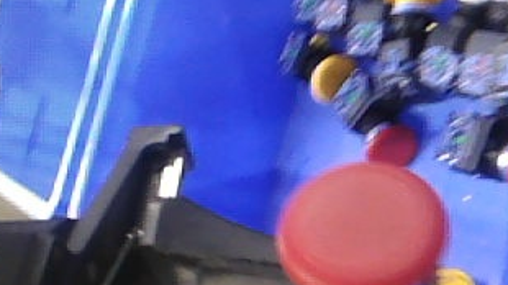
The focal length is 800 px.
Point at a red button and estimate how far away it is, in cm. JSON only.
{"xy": [361, 235], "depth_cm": 16.8}
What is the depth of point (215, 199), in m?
0.647
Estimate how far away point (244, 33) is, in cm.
65.1
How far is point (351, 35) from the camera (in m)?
0.588
